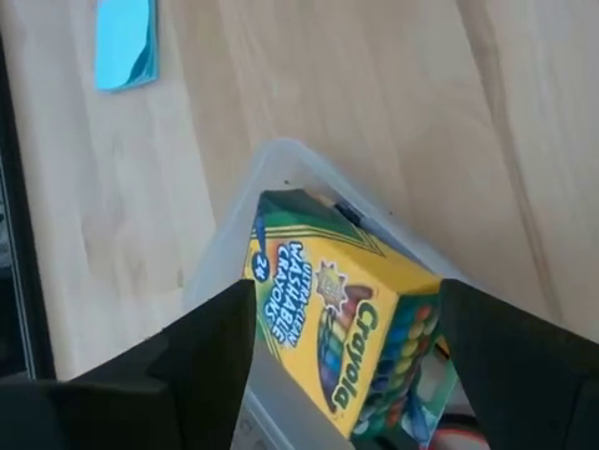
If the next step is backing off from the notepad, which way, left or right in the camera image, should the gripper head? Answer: right
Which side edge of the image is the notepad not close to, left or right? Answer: right
